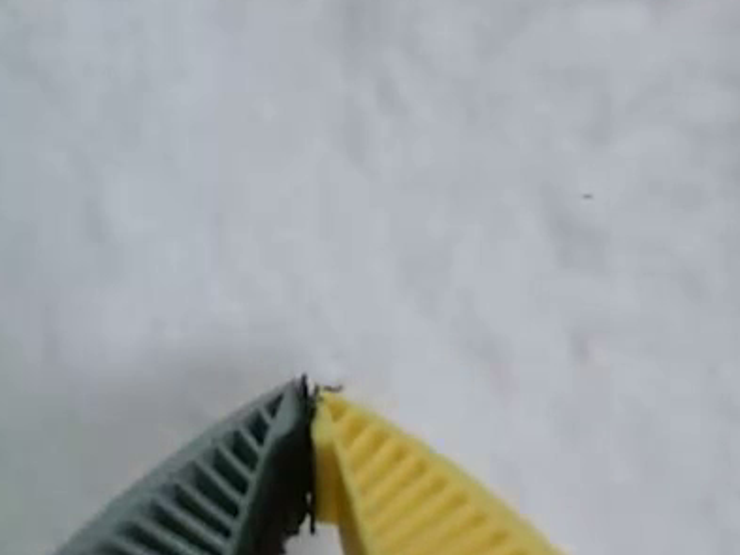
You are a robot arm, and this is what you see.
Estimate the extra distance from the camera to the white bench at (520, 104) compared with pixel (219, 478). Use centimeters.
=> Roughly 3.6cm.
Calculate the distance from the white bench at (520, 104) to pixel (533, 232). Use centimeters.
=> Roughly 2.2cm.
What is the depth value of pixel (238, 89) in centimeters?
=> Roughly 14.8cm.
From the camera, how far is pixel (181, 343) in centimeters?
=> Roughly 14.3cm.
